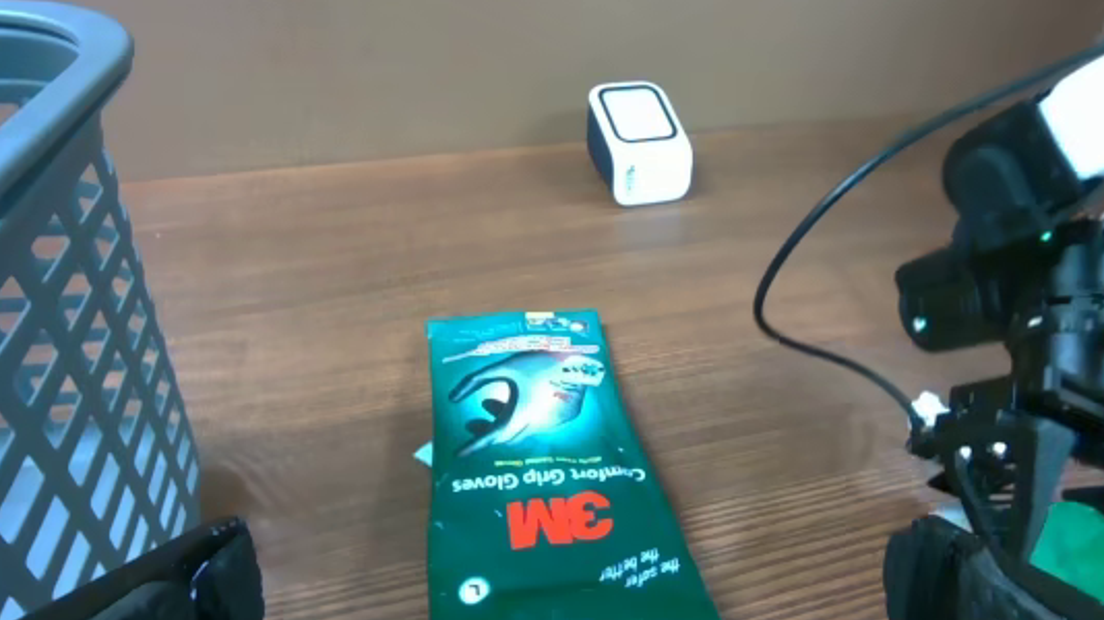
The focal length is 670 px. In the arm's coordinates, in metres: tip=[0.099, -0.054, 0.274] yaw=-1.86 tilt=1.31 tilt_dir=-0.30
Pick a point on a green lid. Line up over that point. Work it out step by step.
Green lid: at (1082, 552)
Where the gripper would land: below the image
Error right in the image ≈ 0.249 m
Error up in the image ≈ 0.116 m
Image right, in the arm's axes = (cos(yaw), sin(yaw)) = (cos(-1.86), sin(-1.86)) = (-0.285, -0.958)
Image up, in the arm's axes = (-sin(yaw), cos(yaw)) = (0.958, -0.285)
Move = error right * image right + error up * image up = 0.249 * (-0.285, -0.958) + 0.116 * (0.958, -0.285) = (0.040, -0.272) m
Target = tip + move = (0.099, -0.054) + (0.040, -0.272) = (0.139, -0.326) m
Distance to move = sqrt(0.040^2 + (-0.272)^2) = 0.275 m
Lined up already (within 0.02 m)? 0.275 >= 0.02, so no
